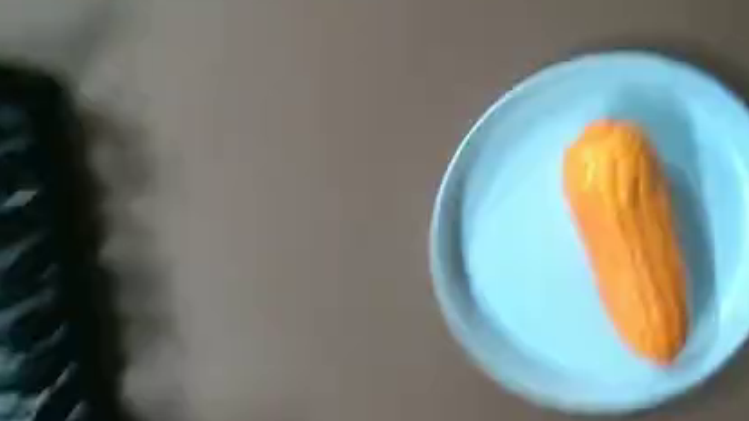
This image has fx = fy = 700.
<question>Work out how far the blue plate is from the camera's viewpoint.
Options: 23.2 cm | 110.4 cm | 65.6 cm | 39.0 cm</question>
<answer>39.0 cm</answer>
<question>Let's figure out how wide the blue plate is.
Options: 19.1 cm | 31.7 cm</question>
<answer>19.1 cm</answer>
